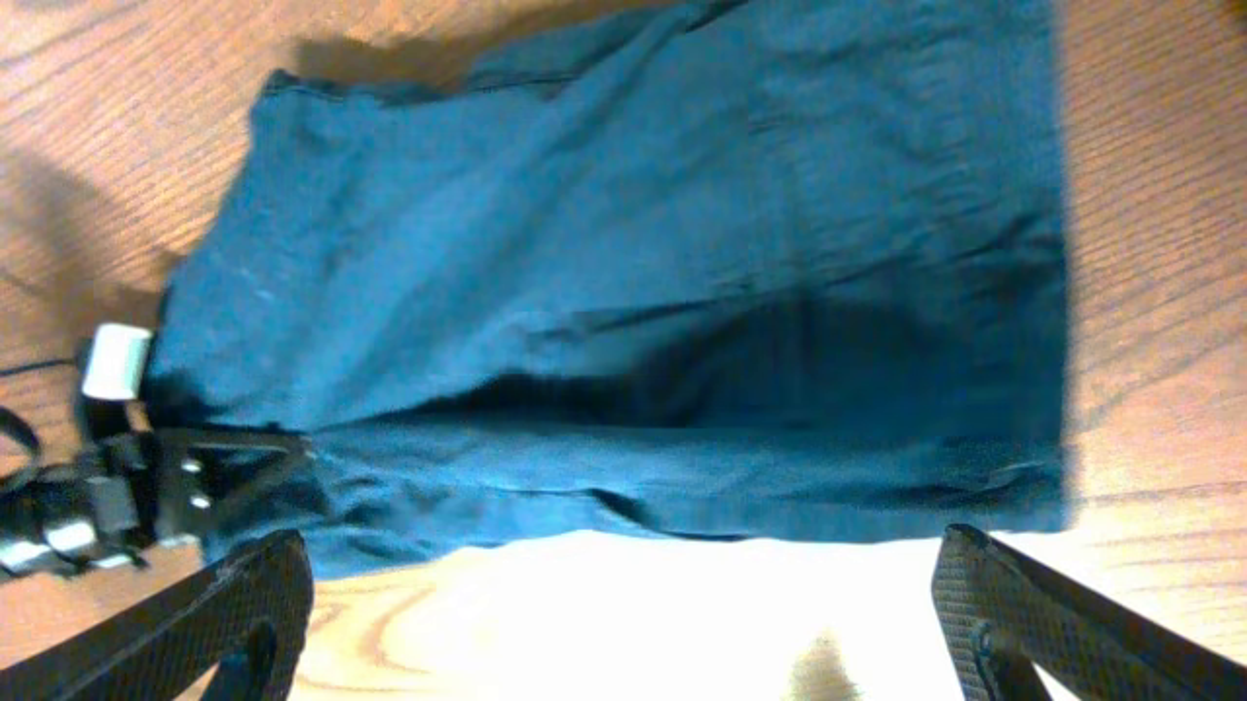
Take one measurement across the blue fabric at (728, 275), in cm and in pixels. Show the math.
True span ≈ 46.7 cm
Edge pixels: (167, 312), (1063, 254)
Apparent span = sqrt((1063 - 167)^2 + (312 - 254)^2) = 898 px
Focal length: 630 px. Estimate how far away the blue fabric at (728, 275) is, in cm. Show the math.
Depth = focal length * true span / apparent span = 630 * 46.7 / 898 = 32.8 cm
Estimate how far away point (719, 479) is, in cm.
29.7
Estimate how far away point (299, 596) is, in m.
0.094
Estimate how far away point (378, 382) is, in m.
0.350
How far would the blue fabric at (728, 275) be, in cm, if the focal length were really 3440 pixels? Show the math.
Depth = focal length * true span / apparent span = 3440 * 46.7 / 898 = 178.9 cm
